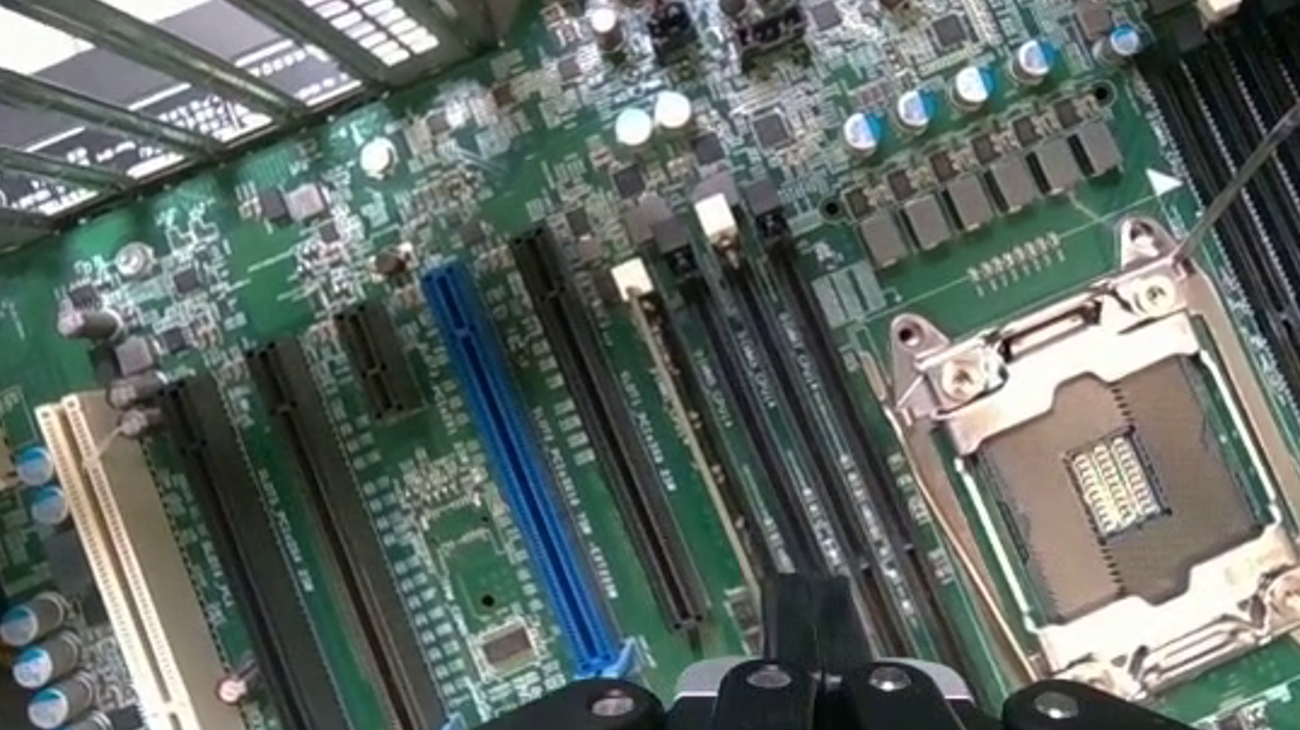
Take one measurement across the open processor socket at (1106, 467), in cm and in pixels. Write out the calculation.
Actual size ≈ 8.4 cm
Endpoints: (1032, 312), (1203, 670)
Apparent size = √((1203 − 1032)² + (670 − 312)²) = 397 px
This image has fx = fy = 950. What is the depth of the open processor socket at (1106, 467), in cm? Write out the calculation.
Depth = focal length × actual size / apparent size = 950 × 8.4 / 397 = 20.1 cm
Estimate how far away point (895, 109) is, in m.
0.207
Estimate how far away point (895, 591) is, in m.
0.204
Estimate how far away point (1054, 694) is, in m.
0.102
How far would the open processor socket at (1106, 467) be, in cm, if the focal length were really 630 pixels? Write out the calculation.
Depth = focal length × actual size / apparent size = 630 × 8.4 / 397 = 13.3 cm
